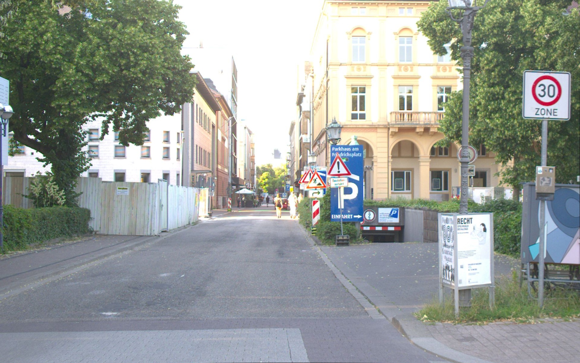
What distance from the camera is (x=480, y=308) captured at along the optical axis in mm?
12796

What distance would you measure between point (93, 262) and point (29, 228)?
454 centimetres

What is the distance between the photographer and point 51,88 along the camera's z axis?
1550 inches

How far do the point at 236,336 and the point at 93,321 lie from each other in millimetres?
2706

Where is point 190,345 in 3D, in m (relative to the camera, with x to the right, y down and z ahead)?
(-1.06, 1.80, 11.24)

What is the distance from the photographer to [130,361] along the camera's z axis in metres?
10.0

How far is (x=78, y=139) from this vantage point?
3829cm

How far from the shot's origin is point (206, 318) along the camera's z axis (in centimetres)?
1384

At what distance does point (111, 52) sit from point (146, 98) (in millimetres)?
1892

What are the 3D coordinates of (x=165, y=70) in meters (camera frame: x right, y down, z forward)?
(-4.04, -3.52, 34.16)

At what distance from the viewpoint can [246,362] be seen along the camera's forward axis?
981 cm

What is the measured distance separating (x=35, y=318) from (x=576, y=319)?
7.10 m

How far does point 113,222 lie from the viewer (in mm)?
39321

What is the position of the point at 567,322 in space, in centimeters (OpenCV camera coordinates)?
(331, 170, 1224)

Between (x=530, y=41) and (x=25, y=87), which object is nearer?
(x=25, y=87)

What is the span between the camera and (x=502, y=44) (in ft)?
151

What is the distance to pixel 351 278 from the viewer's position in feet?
69.9

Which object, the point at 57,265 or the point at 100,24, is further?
the point at 100,24

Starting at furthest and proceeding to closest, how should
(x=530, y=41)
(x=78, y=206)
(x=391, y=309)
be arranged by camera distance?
(x=530, y=41) → (x=78, y=206) → (x=391, y=309)

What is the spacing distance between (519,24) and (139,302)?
32778 millimetres

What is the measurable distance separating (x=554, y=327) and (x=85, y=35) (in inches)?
1033

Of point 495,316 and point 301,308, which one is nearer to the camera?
point 495,316

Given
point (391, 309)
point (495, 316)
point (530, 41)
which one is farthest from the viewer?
point (530, 41)
